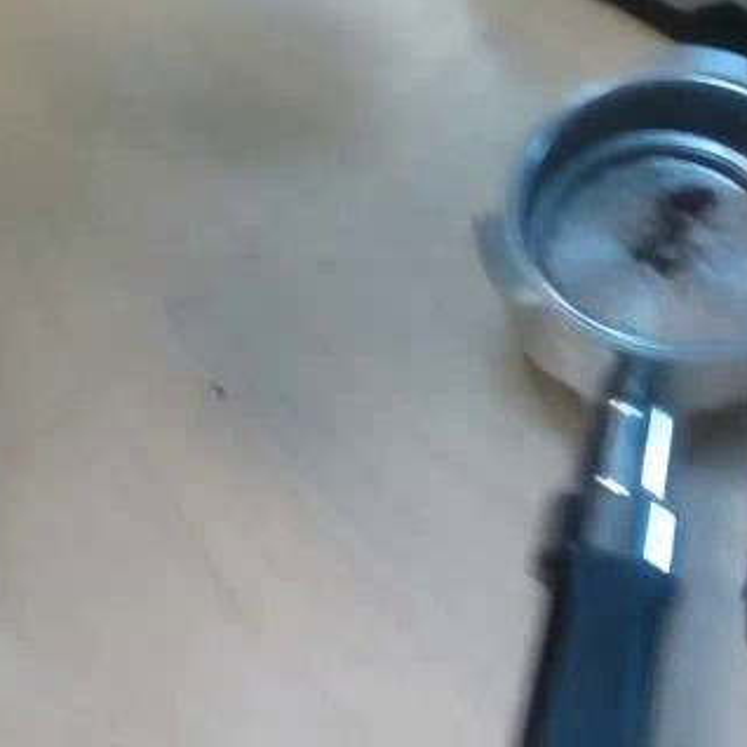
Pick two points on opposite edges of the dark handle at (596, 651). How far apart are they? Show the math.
True span: about 1.8 cm
Edge pixels: (544, 643), (653, 660)
Span in the image = sqrt((653 - 544)^2 + (660 - 643)^2) = 110 px
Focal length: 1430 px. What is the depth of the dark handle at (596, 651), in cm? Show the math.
Depth = focal length * true span / span in the image = 1430 * 1.8 / 110 = 23.4 cm
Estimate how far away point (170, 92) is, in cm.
36.3
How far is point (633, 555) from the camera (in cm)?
24.4
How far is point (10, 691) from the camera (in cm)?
27.6
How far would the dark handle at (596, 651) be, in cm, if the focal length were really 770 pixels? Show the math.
Depth = focal length * true span / span in the image = 770 * 1.8 / 110 = 12.6 cm
